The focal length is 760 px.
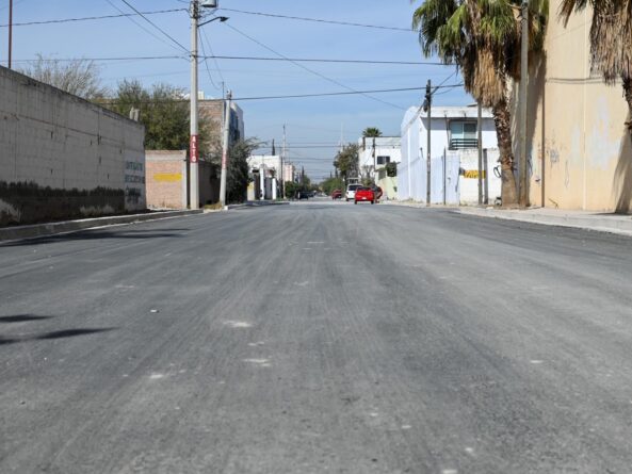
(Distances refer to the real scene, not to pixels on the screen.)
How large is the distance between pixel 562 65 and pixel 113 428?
2871 centimetres

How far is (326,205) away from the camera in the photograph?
55129 millimetres

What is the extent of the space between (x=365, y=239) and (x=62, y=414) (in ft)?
38.8

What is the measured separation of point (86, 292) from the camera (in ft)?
25.8

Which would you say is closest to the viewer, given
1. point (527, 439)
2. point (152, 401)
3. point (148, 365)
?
point (527, 439)

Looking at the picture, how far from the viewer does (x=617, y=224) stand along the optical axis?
1811 cm

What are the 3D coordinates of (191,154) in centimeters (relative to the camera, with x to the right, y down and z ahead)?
(-620, -408, 3791)

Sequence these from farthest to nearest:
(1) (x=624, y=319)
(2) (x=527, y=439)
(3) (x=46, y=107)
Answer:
(3) (x=46, y=107) → (1) (x=624, y=319) → (2) (x=527, y=439)

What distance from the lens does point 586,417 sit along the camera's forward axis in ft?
11.9

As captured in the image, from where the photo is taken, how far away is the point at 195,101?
38441 millimetres

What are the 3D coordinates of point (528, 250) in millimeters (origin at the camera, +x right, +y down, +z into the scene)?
(3531, 231, 12499)

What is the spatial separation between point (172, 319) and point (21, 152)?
14469mm

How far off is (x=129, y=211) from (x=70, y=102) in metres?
7.86

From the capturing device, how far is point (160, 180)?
1764 inches

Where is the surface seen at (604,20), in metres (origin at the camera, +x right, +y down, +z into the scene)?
(7.01, -5.25, 18.15)

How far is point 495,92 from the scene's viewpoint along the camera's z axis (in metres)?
30.4

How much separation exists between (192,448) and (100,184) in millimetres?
24170

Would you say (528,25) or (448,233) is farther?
(528,25)

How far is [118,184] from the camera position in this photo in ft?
94.2

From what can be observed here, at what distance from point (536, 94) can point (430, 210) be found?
857 cm

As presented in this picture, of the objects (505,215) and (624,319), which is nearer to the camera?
(624,319)

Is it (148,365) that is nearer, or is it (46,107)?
(148,365)

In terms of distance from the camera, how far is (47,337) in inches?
221
